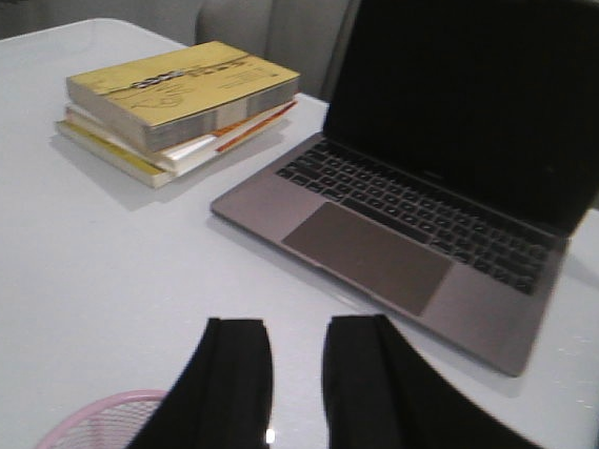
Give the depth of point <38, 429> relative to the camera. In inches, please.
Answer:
12.3 in
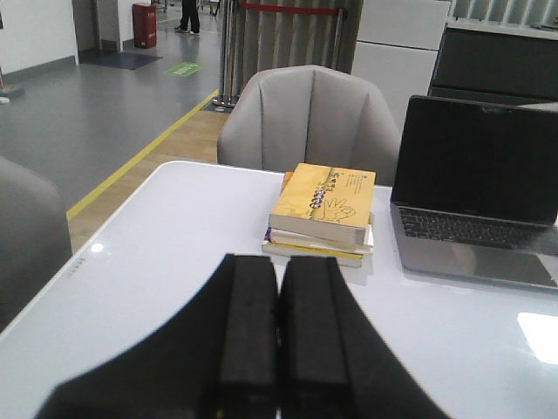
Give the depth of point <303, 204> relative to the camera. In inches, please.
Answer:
26.5 in
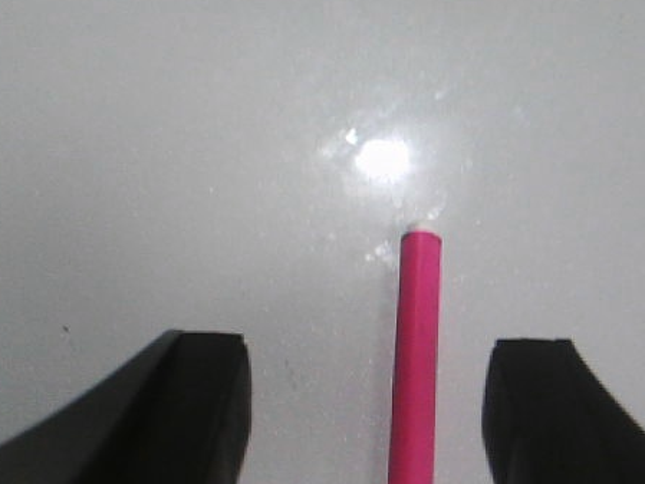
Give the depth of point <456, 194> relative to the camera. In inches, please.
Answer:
11.3 in
